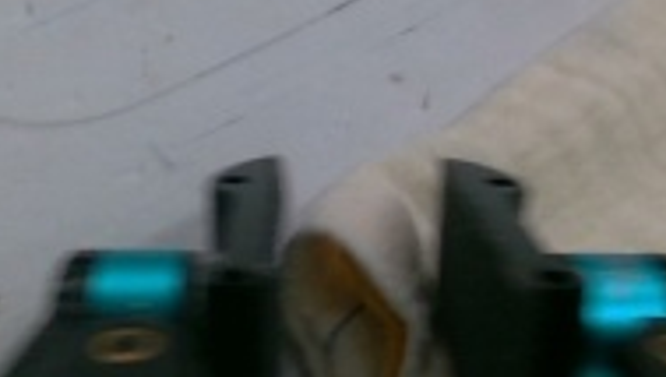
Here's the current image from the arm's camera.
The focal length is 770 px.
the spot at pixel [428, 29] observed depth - 14.7 centimetres
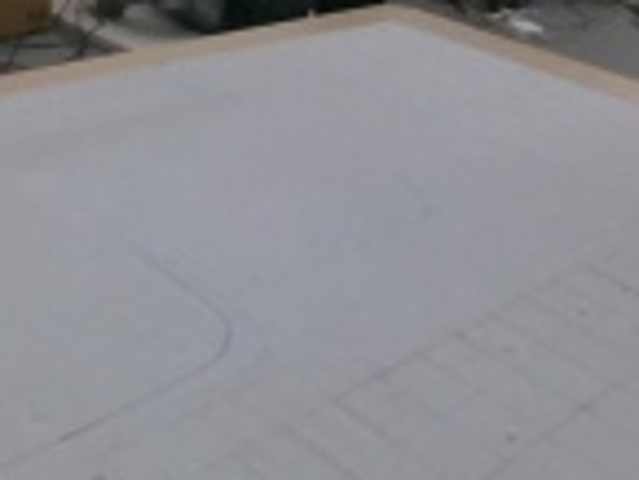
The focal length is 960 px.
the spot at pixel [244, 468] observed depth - 25.1 centimetres
